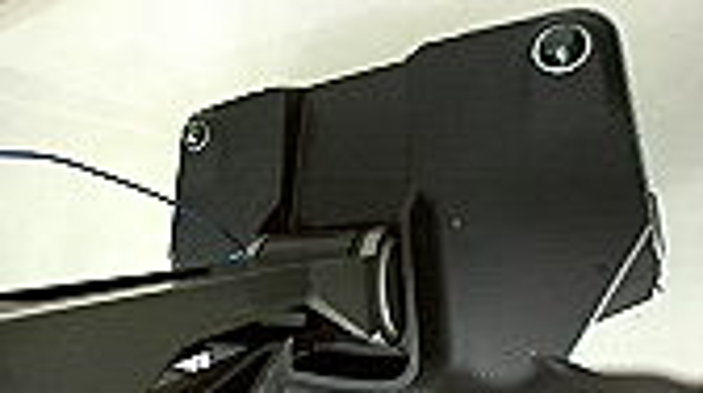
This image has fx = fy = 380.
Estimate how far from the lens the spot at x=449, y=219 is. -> 41.6 cm
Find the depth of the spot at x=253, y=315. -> 24.2 cm
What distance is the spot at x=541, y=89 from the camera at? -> 40.2 cm
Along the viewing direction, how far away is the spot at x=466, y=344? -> 38.7 cm
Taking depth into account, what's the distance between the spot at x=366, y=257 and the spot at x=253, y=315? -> 14.0 cm
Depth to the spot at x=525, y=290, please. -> 38.0 cm
